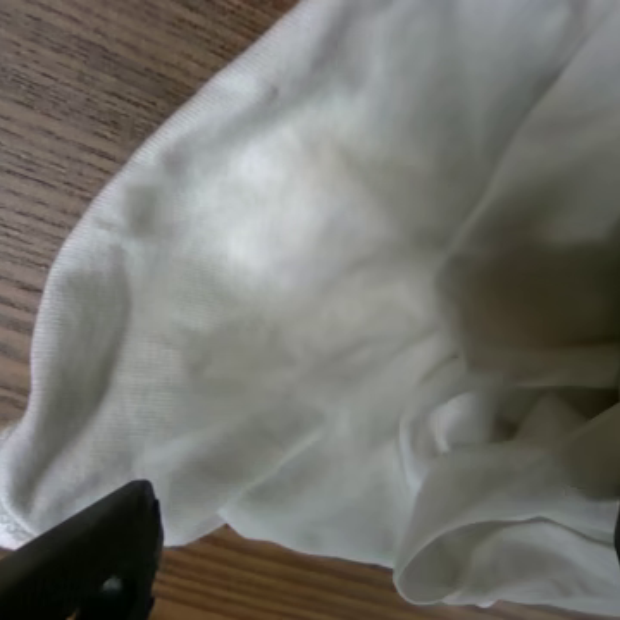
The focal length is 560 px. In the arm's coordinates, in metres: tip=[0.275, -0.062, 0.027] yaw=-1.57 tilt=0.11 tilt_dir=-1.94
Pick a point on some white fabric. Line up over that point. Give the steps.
White fabric: pixel (493, 216)
Spot straight below the gripper: (375, 401)
Gap right in the image ≈ 0.022 m
Gap up in the image ≈ 0.041 m
Image right, in the arm's axes = (cos(yaw), sin(yaw)) = (cos(-1.57), sin(-1.57)) = (0.001, -1.000)
Image up, in the arm's axes = (-sin(yaw), cos(yaw)) = (1.000, 0.001)
Move = gap right × image right + gap up × image up = 0.022 × (0.001, -1.000) + 0.041 × (1.000, 0.001) = (0.041, -0.022) m
Goal = tip + move = (0.275, -0.062) + (0.041, -0.022) = (0.316, -0.084) m
Distance to move = √(0.041² + (-0.022)²) = 0.047 m
Lined up before moving (within 0.02 m)? 0.047 ≥ 0.02, so no
